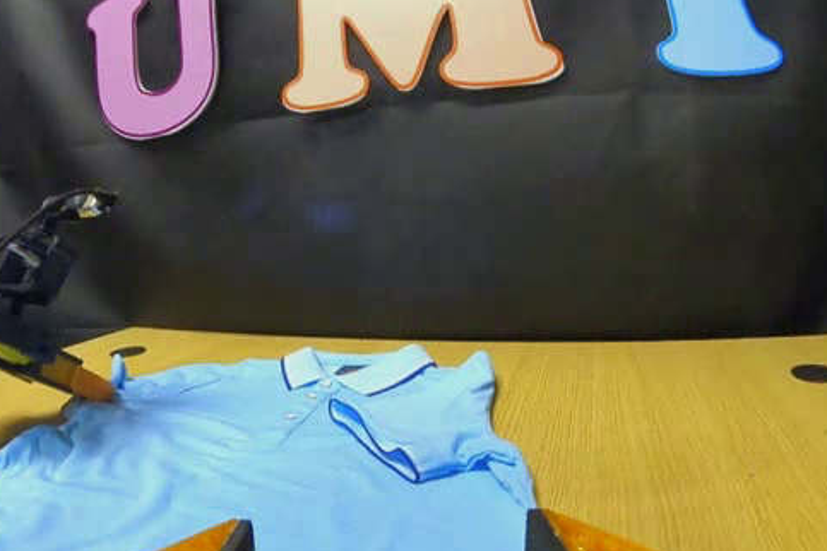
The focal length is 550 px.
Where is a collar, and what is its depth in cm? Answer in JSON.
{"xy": [396, 365], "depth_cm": 54.8}
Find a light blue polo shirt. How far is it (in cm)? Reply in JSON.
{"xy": [336, 447], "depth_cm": 40.1}
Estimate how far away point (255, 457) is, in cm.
38.9
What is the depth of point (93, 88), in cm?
75.0
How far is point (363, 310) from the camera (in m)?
0.735
